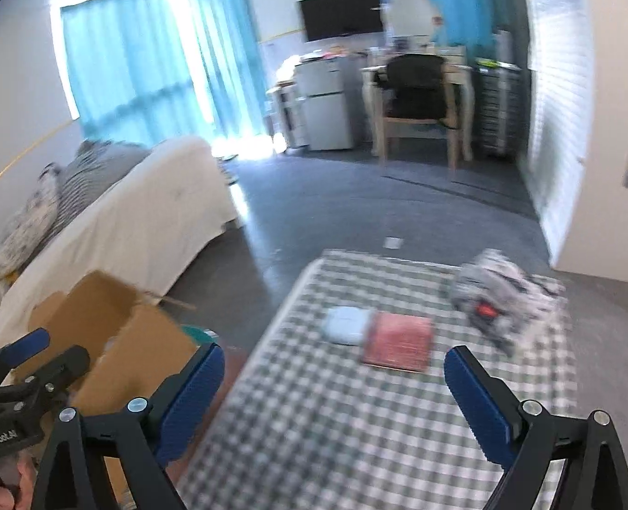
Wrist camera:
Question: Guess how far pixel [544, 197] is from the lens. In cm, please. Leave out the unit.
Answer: 105.3

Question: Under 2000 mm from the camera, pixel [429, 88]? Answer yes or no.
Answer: yes

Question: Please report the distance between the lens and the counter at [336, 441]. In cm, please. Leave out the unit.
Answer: 22.5

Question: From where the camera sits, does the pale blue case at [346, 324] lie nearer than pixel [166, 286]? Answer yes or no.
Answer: yes

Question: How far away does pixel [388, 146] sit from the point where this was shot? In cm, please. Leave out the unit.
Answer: 214.1

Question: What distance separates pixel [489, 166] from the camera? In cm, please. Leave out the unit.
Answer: 162.2

